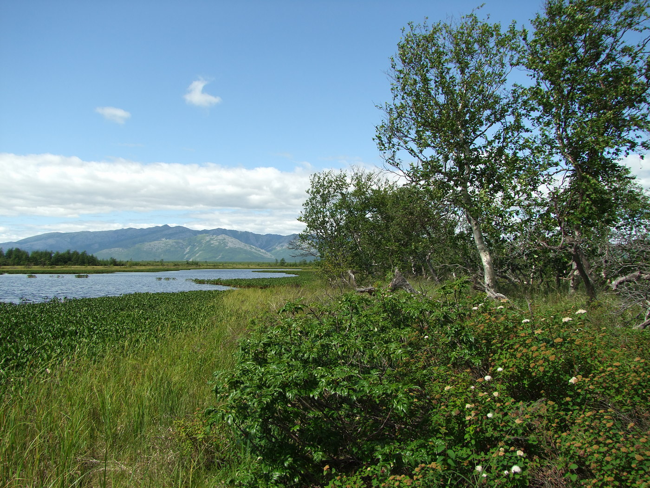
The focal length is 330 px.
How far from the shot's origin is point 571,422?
126 inches

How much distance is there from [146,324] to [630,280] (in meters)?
16.7

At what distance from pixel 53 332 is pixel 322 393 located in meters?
14.1

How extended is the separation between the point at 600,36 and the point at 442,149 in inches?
205

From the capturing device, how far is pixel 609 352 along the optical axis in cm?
381

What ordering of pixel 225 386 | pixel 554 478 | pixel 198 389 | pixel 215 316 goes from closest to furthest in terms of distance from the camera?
1. pixel 554 478
2. pixel 225 386
3. pixel 198 389
4. pixel 215 316

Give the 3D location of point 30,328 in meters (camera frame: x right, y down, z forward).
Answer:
(-11.87, 3.40, 13.42)

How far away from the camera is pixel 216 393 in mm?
3793

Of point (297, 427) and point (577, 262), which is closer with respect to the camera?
point (297, 427)

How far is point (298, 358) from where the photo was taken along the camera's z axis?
4176mm

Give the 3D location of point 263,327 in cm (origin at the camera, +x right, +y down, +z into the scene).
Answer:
(-109, 149, 592)

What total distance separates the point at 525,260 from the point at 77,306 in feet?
80.9

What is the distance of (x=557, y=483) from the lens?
9.24 feet

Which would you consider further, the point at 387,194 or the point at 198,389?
the point at 387,194

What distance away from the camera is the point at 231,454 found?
4.20 m

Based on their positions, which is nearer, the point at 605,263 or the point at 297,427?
the point at 297,427

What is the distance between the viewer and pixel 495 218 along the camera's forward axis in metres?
11.1

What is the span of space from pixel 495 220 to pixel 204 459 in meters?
10.7

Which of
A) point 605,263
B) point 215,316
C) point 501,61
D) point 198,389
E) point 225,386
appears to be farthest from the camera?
point 215,316

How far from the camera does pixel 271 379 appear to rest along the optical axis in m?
3.30

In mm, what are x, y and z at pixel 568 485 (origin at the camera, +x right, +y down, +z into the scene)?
(2003, 1991, 2740)

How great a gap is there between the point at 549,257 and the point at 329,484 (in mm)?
12393

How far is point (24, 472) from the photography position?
3855 mm
